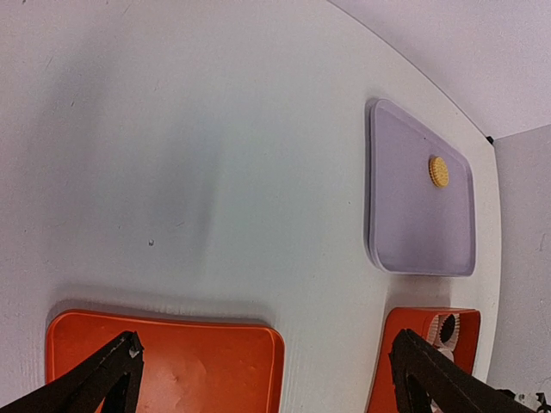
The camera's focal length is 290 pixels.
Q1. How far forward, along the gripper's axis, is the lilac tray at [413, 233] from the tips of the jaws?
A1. 0.239m

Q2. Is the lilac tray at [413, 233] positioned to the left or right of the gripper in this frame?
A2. Right

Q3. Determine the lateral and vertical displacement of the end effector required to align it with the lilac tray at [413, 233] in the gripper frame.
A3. Right 0.192m / down 0.101m

